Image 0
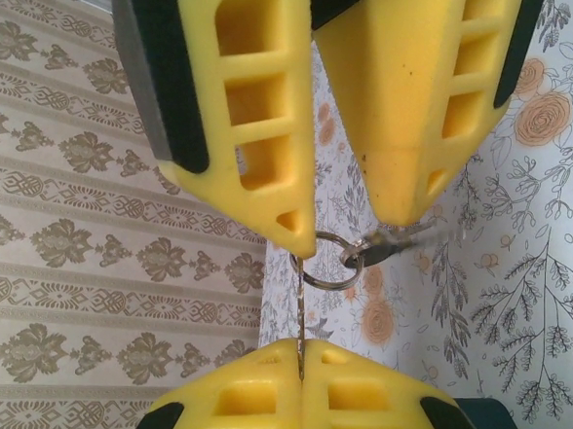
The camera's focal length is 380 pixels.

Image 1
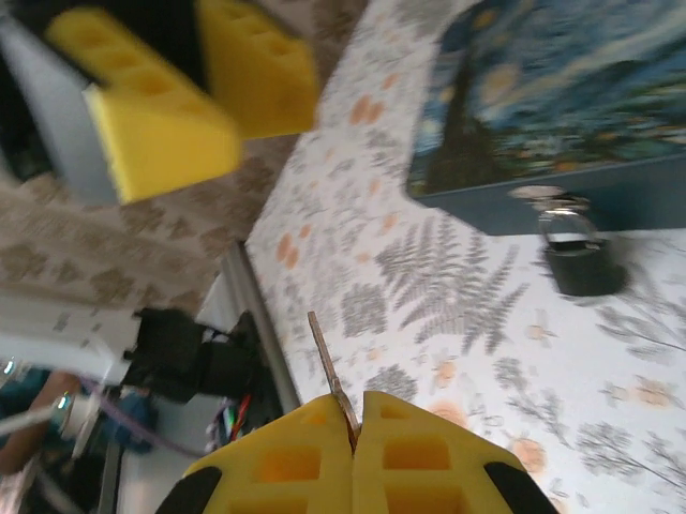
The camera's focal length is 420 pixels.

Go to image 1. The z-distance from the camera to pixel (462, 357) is 27.4 cm.
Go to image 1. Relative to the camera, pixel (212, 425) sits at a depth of 55.4 cm.
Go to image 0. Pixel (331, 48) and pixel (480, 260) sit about 23.6 cm from each other.
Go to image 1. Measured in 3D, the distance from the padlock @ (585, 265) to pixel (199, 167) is 18.1 cm.
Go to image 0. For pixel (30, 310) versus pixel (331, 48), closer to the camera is pixel (331, 48).
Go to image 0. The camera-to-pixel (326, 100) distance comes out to 56.4 cm.
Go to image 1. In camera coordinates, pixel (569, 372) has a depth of 21.6 cm.
